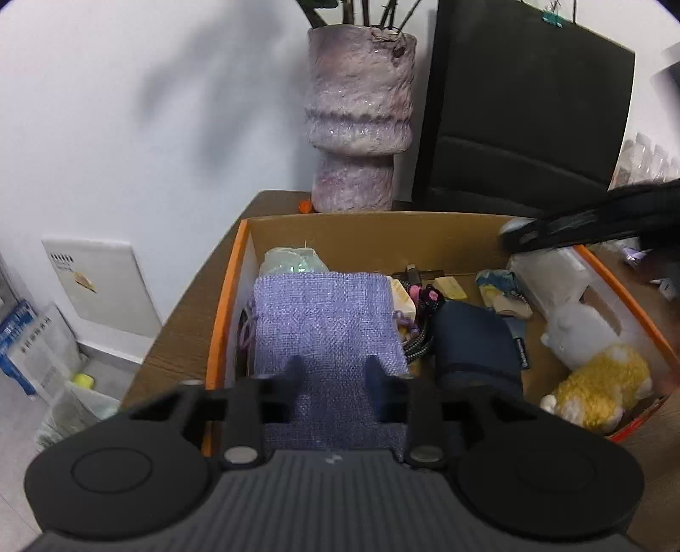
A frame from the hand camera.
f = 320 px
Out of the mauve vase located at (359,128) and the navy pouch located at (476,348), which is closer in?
navy pouch
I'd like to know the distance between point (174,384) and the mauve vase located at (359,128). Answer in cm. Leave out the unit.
29.5
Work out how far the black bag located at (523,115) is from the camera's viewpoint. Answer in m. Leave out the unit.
0.278
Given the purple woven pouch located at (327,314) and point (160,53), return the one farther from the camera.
point (160,53)
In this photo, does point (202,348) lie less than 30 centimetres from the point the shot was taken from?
yes
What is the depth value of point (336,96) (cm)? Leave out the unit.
28.7
